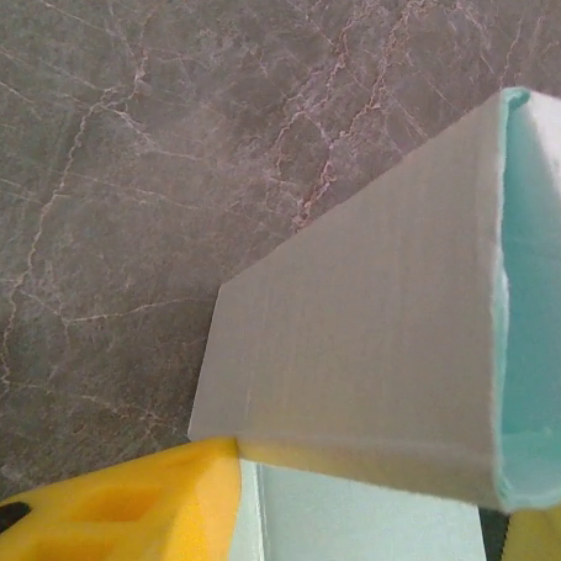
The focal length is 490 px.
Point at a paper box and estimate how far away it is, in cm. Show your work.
Location: (480, 333)
Edges: (451, 496), (532, 93)
Apparent size = √((532 - 451)² + (496 - 93)²) = 411 px
True size ≈ 4.6 cm
Depth = focal length × true size / apparent size = 490 × 4.6 / 411 = 5.5 cm
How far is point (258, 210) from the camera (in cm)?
14.6
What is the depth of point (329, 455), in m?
0.067
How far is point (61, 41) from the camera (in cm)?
12.1
